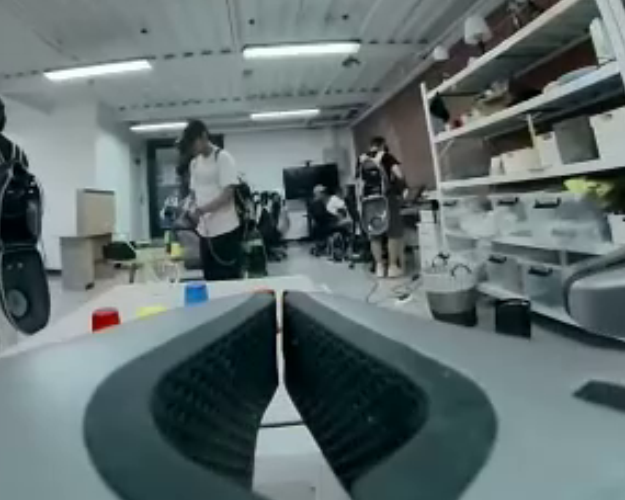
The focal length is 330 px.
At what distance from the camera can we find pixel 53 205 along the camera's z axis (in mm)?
4127

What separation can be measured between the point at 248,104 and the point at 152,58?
2.025 meters

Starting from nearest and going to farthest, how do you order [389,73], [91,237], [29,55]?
[29,55], [91,237], [389,73]

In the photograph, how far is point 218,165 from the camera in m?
2.167

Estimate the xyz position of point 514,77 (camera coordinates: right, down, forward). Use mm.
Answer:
(1786, -1332, 2374)

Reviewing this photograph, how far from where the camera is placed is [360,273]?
4386 millimetres

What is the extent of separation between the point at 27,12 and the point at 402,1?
375.7 centimetres

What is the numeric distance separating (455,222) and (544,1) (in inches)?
77.92

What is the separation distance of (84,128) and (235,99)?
8.173 feet

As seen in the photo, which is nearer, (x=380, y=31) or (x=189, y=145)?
(x=189, y=145)

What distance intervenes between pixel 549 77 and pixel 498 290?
1.665 meters

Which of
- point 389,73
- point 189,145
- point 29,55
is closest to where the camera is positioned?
point 189,145

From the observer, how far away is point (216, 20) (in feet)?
8.780

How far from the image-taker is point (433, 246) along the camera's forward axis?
11.708 ft

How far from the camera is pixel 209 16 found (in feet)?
8.420

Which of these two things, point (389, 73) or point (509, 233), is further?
point (389, 73)

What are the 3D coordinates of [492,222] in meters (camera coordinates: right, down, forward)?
(1.325, -0.139, 2.372)

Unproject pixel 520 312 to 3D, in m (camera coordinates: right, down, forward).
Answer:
(1.237, 0.437, 1.948)

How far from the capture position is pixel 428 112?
2884 mm

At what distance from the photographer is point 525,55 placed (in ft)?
6.399

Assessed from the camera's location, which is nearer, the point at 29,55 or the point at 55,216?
the point at 29,55

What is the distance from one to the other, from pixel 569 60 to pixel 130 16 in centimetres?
382.1

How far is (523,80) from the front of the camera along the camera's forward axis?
2314 mm
